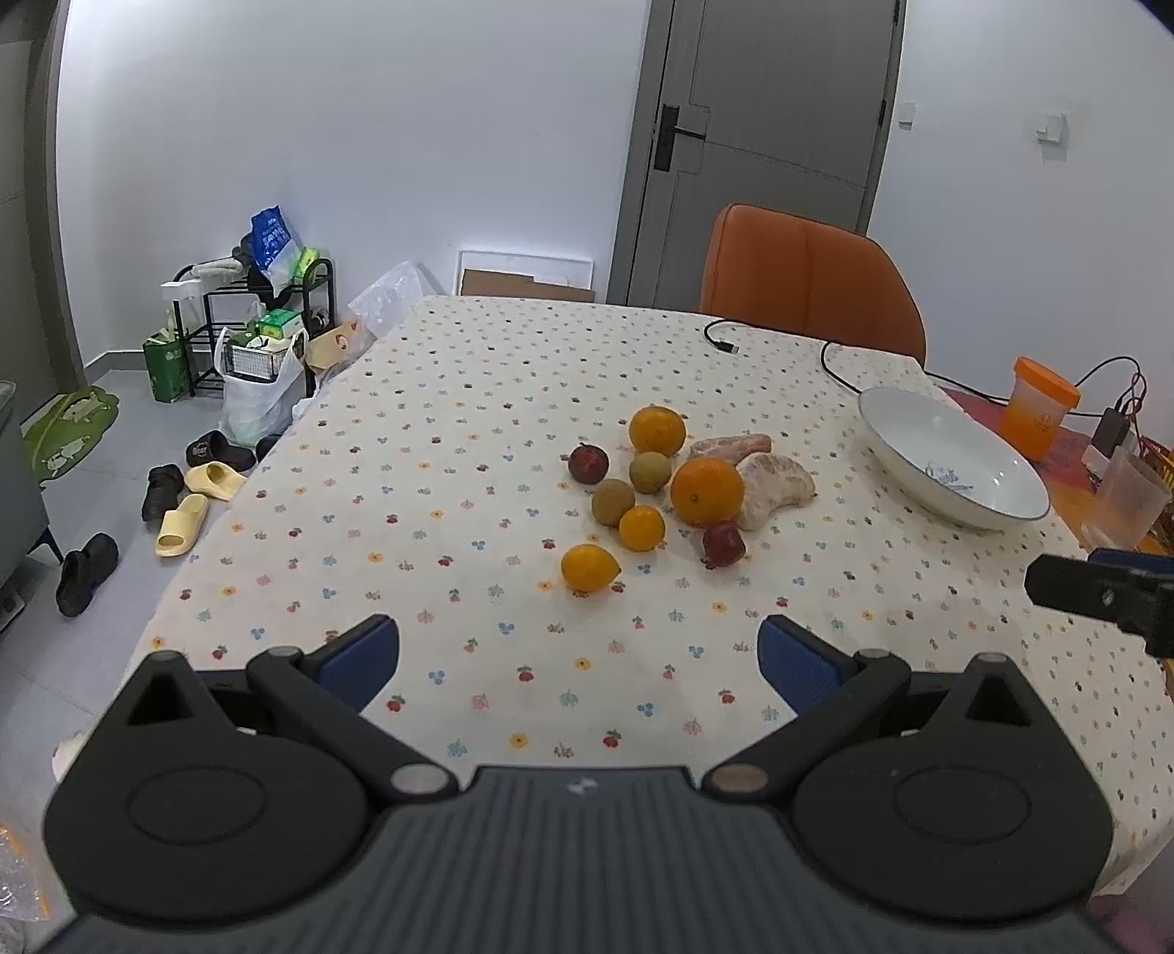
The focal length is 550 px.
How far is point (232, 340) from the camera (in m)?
1.470
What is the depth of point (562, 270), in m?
1.743
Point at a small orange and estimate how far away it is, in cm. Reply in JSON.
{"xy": [706, 488], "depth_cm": 30.7}
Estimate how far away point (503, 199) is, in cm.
162.2
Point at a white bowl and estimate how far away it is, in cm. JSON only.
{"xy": [955, 465], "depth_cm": 43.9}
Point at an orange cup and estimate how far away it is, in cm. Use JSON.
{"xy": [1041, 398], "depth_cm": 48.1}
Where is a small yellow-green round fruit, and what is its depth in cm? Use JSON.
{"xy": [613, 498], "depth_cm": 30.7}
